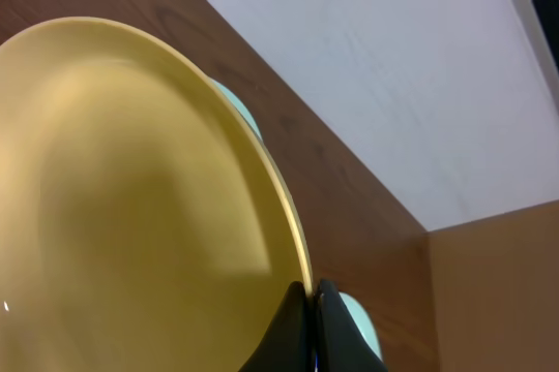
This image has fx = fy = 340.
How far does the hand need to go straight ahead to be even with the yellow plate @ column 129, row 207?
3.9 cm
the move, not forward, that aims the claw at the yellow plate @ column 129, row 207?
left: 6.5 cm, then up: 1.1 cm
